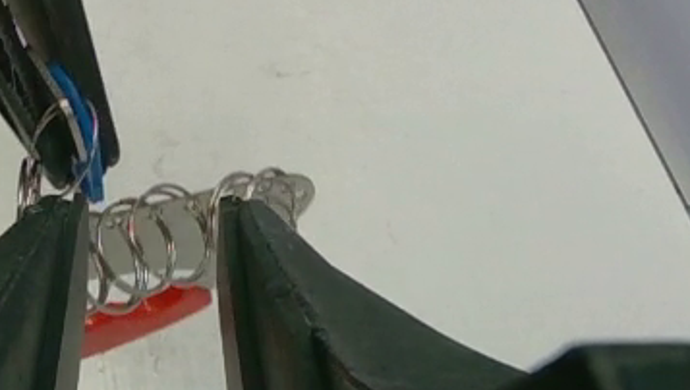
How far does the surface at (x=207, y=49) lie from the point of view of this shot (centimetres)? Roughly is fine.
61 cm
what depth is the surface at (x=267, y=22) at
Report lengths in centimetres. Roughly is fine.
64 cm
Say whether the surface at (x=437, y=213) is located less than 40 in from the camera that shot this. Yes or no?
Yes
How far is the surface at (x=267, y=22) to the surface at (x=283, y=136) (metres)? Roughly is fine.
0.10 m
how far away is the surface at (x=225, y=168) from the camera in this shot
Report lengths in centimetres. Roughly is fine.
56 cm
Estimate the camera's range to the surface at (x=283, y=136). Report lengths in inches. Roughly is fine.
23 in
